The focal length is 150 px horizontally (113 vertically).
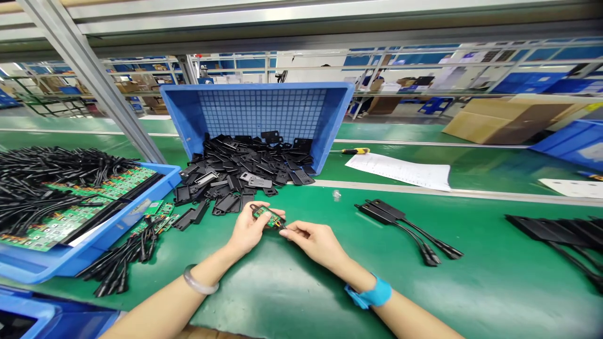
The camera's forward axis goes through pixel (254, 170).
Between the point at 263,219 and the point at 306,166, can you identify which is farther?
the point at 306,166

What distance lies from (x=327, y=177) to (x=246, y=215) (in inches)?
15.07

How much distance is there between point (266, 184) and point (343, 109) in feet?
1.07

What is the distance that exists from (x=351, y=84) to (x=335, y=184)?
352mm

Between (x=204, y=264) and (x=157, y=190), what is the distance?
285mm

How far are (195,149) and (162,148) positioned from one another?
0.42 m

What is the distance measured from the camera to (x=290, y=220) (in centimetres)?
37.7

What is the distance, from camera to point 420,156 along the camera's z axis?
3.285 ft

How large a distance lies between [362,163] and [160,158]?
786 mm

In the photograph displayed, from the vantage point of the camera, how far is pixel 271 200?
0.43 meters

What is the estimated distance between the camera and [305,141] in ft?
2.00

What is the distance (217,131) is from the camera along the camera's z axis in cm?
63.3

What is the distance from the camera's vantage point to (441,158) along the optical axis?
36.12 inches

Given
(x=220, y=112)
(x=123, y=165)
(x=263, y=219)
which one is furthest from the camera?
(x=220, y=112)

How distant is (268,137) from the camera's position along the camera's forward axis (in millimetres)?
622

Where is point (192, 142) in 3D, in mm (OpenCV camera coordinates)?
(-227, -135, 545)

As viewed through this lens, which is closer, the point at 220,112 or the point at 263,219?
the point at 263,219

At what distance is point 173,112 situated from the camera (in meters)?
0.43

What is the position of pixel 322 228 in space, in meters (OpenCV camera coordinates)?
(0.119, 0.137, 0.262)

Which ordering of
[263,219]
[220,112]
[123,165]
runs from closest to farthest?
[263,219] → [123,165] → [220,112]

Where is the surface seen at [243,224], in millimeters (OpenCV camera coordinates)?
(-22, 137, 282)

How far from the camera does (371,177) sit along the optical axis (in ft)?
1.76
